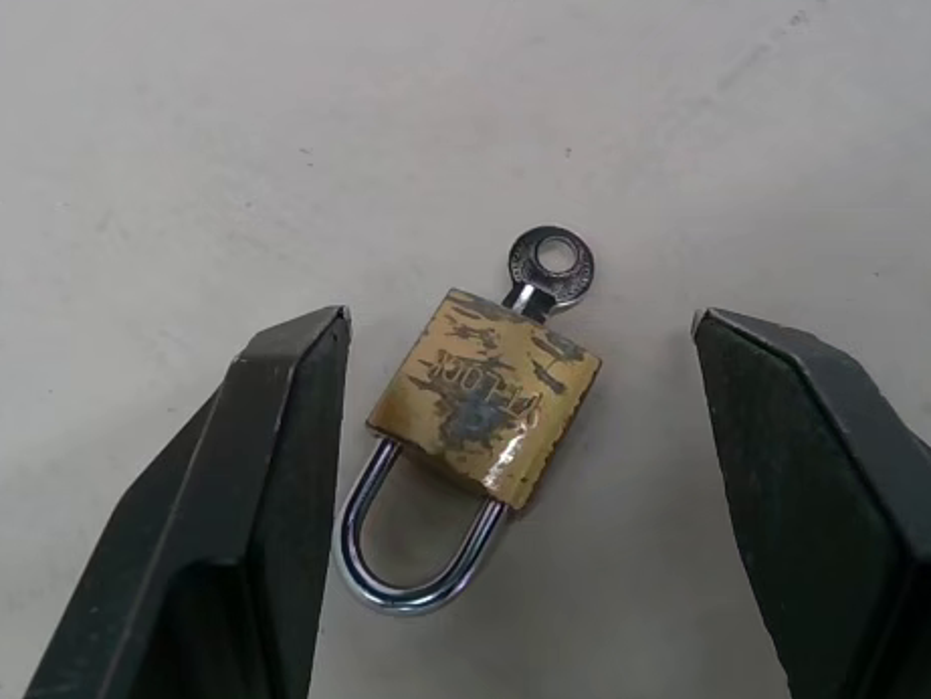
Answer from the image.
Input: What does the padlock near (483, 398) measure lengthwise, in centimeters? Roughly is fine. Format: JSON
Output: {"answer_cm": 6}
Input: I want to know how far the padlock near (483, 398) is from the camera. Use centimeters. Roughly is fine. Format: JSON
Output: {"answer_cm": 10}
